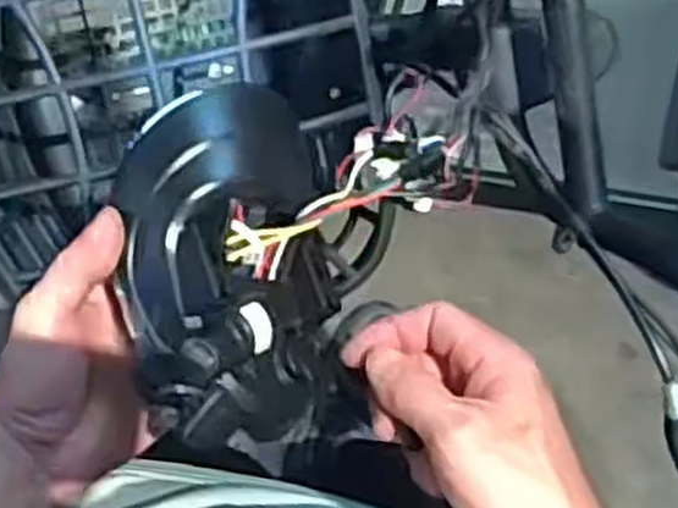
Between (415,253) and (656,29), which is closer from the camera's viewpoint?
(656,29)

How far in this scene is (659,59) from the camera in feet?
4.070

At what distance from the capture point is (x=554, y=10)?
511mm

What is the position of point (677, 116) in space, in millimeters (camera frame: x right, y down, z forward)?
(416, -169, 1196)

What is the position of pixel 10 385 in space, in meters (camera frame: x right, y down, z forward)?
(-0.151, 0.060, 0.442)

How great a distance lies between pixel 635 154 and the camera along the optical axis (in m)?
1.254

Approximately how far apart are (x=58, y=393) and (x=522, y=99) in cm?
31.3

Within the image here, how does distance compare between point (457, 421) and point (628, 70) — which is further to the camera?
point (628, 70)

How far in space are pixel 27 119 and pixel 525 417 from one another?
23.08 inches

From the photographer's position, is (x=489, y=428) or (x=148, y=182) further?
(x=148, y=182)

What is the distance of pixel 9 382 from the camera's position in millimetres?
442

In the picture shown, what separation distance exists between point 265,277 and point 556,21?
0.207 metres

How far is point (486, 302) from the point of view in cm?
142.0

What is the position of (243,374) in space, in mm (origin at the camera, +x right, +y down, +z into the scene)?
(-42, 53, 425)

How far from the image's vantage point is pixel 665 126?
1.210 m

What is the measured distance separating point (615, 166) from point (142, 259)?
0.970 meters

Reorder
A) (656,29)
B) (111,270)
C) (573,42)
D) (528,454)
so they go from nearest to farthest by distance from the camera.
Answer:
(528,454), (111,270), (573,42), (656,29)

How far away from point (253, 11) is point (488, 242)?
0.661 meters

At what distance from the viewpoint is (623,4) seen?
126.5 cm

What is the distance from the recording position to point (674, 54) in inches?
48.16

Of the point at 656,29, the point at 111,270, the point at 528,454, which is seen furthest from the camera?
the point at 656,29

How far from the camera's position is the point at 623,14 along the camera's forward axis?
49.86 inches

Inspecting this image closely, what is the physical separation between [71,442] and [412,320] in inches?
6.76
